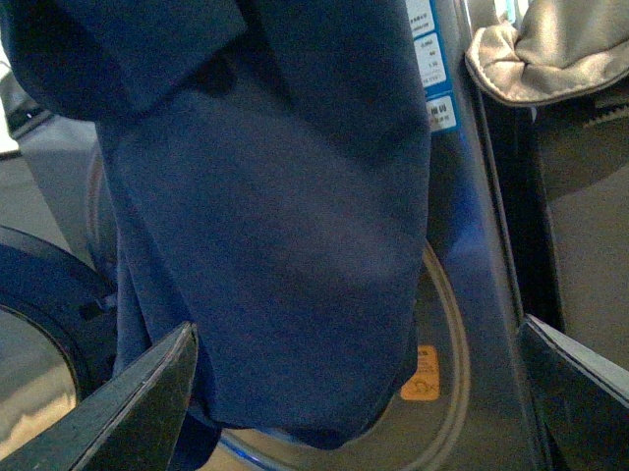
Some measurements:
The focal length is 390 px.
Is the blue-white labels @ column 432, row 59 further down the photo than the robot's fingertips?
no
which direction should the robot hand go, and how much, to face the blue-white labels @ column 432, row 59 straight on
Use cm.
right by 6.3 cm, up by 4.7 cm
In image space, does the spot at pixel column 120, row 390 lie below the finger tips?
yes
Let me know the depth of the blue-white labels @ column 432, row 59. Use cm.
23.5 cm
